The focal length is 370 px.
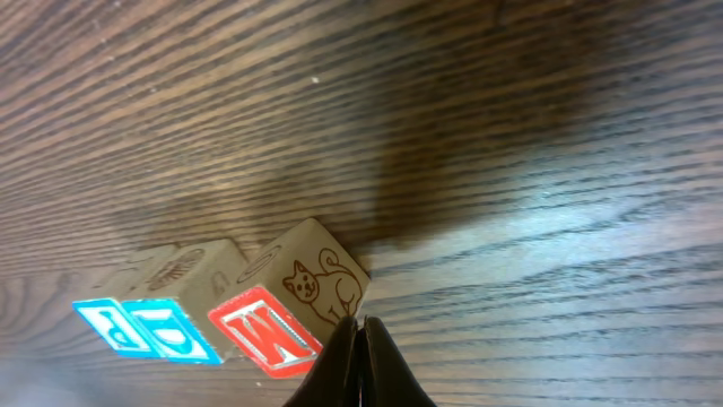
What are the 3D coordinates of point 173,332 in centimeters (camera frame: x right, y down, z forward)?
(-6.0, 4.3, 11.8)

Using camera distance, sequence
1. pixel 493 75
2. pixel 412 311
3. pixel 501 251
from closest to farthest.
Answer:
pixel 493 75, pixel 501 251, pixel 412 311

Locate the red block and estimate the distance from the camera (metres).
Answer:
[296, 305], 0.095 metres

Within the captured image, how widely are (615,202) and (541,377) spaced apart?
0.066 meters

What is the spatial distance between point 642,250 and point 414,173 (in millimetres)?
56

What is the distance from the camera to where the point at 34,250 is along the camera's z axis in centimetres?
19.1

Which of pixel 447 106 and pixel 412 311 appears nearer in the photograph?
pixel 447 106

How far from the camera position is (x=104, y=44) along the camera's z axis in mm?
105

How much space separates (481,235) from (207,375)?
7.07 inches

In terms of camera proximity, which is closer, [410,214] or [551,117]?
[551,117]

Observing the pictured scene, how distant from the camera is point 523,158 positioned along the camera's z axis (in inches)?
3.25

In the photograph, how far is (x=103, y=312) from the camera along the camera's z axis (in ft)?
0.424

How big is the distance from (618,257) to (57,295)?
274 mm

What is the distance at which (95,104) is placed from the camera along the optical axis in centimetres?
11.9

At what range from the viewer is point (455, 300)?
112mm

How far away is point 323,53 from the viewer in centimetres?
8.5

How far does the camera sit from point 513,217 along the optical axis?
0.091 m

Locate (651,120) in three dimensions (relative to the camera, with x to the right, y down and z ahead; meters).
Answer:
(0.057, -0.016, 0.070)
